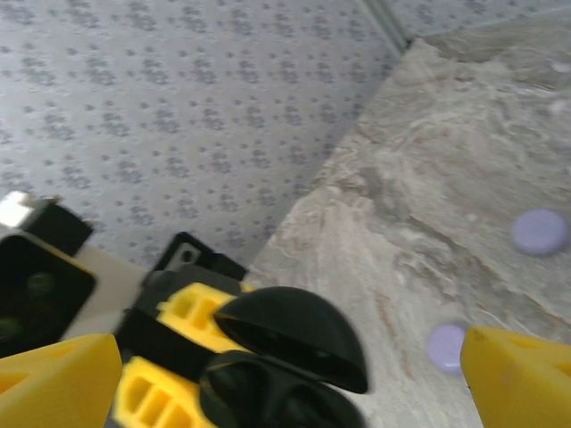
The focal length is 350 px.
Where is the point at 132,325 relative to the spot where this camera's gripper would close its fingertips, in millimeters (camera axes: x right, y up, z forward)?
(-65, -11, 49)

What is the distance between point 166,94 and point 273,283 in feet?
1.285

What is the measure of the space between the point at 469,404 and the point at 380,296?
0.525 ft

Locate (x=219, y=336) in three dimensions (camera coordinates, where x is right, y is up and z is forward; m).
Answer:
(-0.023, -0.041, 0.117)

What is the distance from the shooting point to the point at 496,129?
1.540 ft

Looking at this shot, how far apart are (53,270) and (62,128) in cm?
54.3

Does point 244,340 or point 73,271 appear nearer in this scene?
point 244,340

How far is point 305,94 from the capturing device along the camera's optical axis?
2.407 ft

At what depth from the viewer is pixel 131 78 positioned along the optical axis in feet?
1.931

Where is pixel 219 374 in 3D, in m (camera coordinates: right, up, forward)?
(-0.019, -0.045, 0.097)

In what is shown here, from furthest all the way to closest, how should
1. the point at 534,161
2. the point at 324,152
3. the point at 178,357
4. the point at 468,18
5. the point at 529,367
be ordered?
the point at 324,152 → the point at 468,18 → the point at 534,161 → the point at 178,357 → the point at 529,367

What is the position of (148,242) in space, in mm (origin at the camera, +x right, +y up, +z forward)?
(-271, -58, 680)

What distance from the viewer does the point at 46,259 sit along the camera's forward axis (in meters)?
0.129

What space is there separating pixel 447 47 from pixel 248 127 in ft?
1.326

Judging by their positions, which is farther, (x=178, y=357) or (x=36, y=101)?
(x=36, y=101)

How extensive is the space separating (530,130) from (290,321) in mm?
477

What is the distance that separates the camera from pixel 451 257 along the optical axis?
0.420 metres

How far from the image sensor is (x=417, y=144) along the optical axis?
0.563m

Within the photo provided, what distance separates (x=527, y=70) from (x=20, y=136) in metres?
0.768

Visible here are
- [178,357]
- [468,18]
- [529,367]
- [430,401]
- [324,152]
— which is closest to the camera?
[529,367]

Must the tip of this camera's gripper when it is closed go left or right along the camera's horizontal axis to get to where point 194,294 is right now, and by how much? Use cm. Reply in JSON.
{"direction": "left", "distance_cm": 3.6}

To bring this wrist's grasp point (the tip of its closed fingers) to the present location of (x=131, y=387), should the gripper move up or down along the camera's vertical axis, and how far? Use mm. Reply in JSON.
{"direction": "down", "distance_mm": 24}

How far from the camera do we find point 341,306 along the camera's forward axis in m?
0.501

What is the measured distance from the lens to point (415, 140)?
0.573 m

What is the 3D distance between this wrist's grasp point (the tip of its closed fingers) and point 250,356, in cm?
1.4

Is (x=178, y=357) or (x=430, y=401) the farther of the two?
(x=430, y=401)

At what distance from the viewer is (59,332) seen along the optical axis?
0.437ft
